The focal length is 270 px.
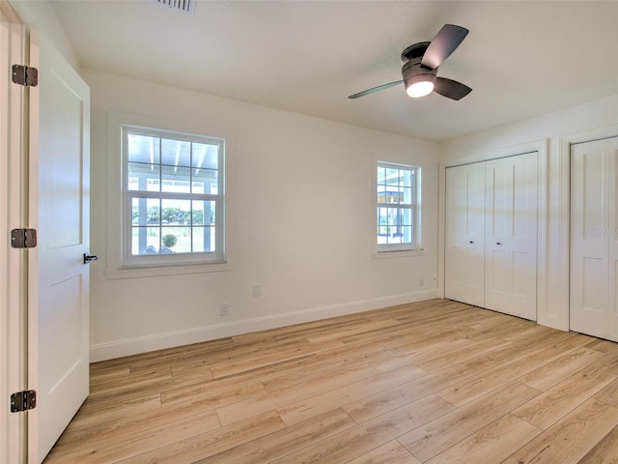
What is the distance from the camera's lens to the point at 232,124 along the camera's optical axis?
2904mm

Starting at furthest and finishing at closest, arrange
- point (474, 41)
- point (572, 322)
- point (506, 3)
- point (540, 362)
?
point (572, 322)
point (540, 362)
point (474, 41)
point (506, 3)

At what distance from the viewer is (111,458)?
1.39m

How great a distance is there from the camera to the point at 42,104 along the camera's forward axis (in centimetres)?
136

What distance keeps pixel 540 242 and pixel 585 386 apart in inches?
70.5

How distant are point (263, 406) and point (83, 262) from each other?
59.5 inches

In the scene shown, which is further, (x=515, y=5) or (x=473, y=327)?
(x=473, y=327)

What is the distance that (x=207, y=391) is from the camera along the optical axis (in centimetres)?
197

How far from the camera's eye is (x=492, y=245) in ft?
12.5

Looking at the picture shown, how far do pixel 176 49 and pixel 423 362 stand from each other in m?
3.24

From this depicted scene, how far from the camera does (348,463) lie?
136 centimetres

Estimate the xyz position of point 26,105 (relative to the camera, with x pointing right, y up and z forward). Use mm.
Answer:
(-1348, 601, 1302)

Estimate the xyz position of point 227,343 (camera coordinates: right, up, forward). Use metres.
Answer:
(-0.82, -1.12, 2.74)

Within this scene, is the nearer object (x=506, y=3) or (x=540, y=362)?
(x=506, y=3)

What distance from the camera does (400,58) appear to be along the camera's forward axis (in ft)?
7.05

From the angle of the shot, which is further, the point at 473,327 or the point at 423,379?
the point at 473,327

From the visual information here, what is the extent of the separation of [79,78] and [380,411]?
288 cm

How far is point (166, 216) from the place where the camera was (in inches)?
106

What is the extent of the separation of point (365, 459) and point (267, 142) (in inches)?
113

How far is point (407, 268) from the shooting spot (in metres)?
4.16

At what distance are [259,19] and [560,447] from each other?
10.0 feet

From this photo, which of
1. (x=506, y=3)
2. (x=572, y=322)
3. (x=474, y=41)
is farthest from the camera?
(x=572, y=322)

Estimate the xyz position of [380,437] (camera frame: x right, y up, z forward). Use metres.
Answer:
(0.41, -1.16, 1.54)
